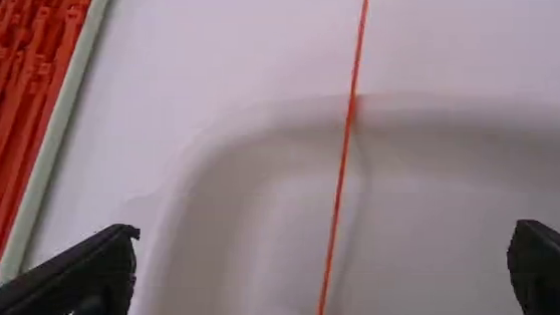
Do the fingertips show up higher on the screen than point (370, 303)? Yes.
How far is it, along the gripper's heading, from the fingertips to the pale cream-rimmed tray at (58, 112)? Roughly 5.6 inches.
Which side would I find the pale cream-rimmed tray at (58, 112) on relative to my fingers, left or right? Left.
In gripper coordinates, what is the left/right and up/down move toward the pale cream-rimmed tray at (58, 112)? 6.5 inches left, then 1.5 inches down.
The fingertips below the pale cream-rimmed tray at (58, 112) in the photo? Yes.
